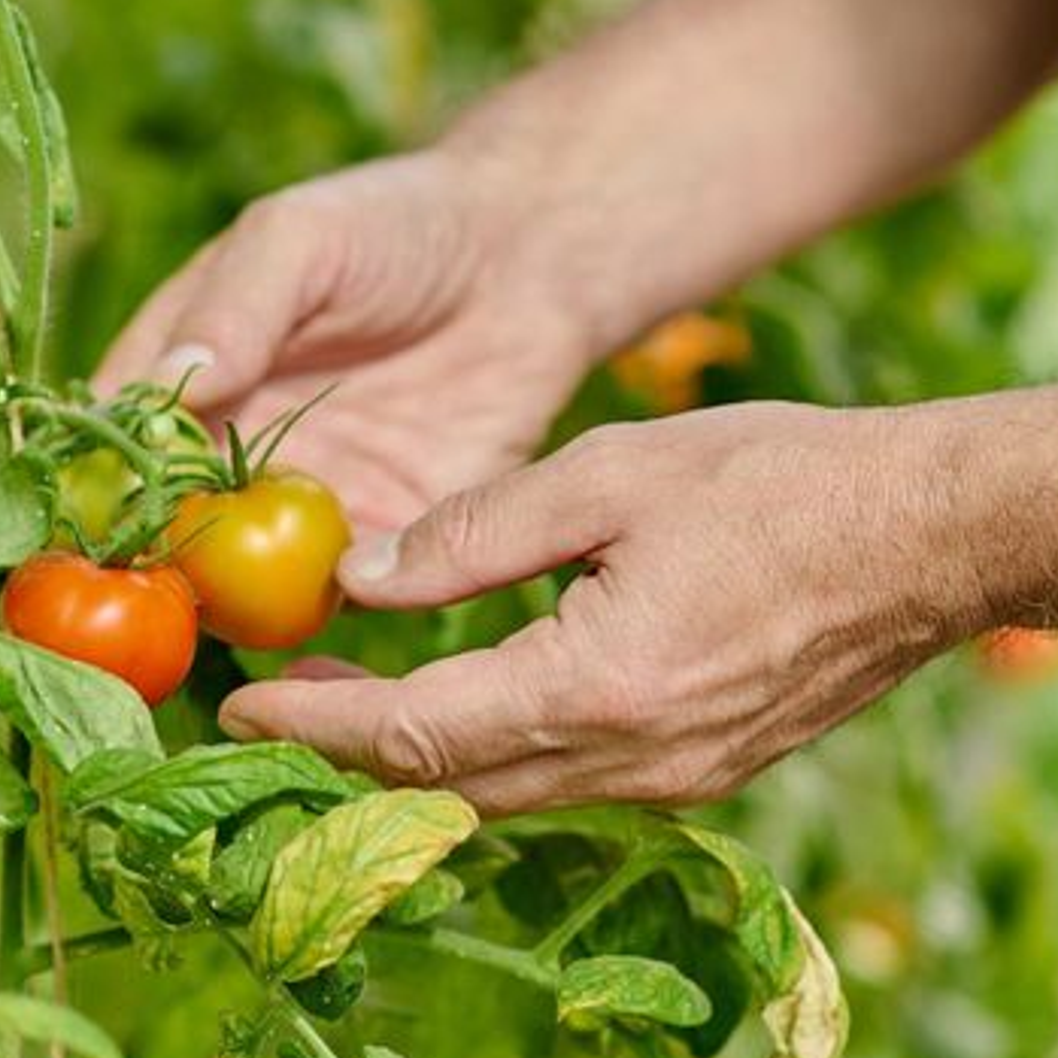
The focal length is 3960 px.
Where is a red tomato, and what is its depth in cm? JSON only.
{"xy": [107, 616], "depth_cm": 95.6}
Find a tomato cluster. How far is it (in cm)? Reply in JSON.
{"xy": [62, 589], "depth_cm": 95.6}
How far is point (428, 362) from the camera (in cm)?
124.9
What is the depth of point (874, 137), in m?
1.376
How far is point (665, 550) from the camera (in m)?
1.010
